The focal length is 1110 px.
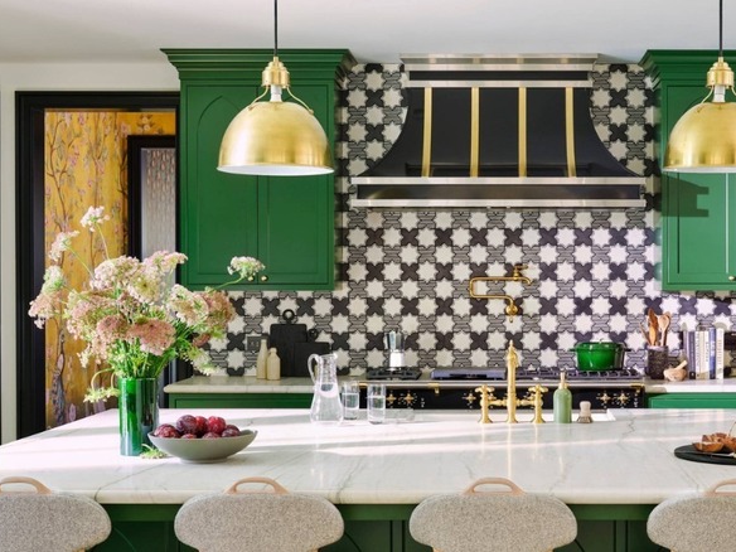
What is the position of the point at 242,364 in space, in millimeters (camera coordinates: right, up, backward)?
(-688, -488, -6114)

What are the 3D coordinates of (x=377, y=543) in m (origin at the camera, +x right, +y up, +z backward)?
(0.03, -0.72, -2.98)

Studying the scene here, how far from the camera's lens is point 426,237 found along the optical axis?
6083mm

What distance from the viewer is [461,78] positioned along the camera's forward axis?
5.77 metres

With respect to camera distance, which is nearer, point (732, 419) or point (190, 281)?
point (732, 419)

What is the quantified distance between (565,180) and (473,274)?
869mm

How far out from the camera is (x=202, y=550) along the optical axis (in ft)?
8.51

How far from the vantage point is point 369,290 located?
6.09m

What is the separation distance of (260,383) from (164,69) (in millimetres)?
1799

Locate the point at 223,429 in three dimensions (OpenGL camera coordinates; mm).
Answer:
(-400, -425, -3092)

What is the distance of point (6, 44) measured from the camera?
5.64m

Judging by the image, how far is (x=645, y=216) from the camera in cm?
597

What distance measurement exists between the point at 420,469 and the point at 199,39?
3.18 meters

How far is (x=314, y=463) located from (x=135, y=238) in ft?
16.8

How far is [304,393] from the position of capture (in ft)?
18.1

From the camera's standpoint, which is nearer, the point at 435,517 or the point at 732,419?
the point at 435,517

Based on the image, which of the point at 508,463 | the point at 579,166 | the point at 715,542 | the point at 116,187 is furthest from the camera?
the point at 116,187

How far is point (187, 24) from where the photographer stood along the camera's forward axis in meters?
5.11

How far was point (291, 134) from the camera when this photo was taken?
3166 millimetres

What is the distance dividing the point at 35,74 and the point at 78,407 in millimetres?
2373

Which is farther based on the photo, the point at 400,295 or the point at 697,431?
the point at 400,295

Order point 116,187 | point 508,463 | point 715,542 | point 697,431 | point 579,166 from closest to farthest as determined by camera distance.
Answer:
point 715,542 → point 508,463 → point 697,431 → point 579,166 → point 116,187

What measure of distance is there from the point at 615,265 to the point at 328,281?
1.57 m
